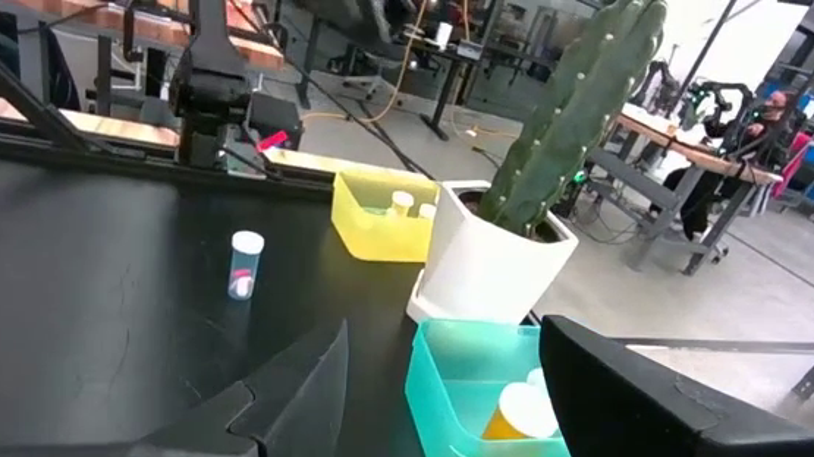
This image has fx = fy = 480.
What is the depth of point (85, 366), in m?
0.333
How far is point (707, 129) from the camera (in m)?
3.007
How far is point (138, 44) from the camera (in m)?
1.335
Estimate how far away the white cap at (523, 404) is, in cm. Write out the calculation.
True size: about 4.4 cm
Opposite edges: (505, 387), (552, 433)
Size in the image = sqrt((552 - 505)^2 + (433 - 387)^2) = 66 px
Depth = focal length * true size / size in the image = 480 * 4.4 / 66 = 32.0 cm
